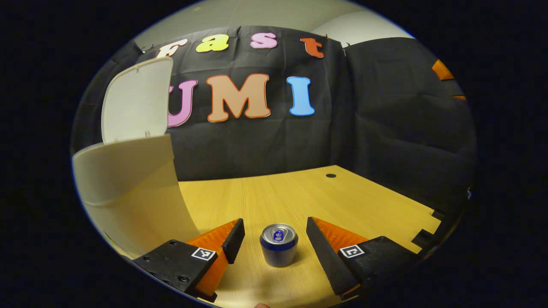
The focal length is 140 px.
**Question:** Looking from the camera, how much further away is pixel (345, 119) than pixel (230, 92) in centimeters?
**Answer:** 14.7

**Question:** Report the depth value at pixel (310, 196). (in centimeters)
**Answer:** 45.6

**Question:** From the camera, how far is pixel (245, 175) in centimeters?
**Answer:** 73.2

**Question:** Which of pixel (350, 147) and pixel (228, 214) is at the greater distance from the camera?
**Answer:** pixel (350, 147)

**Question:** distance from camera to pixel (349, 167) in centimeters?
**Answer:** 85.3

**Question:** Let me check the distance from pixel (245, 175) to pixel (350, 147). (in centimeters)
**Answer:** 71.9

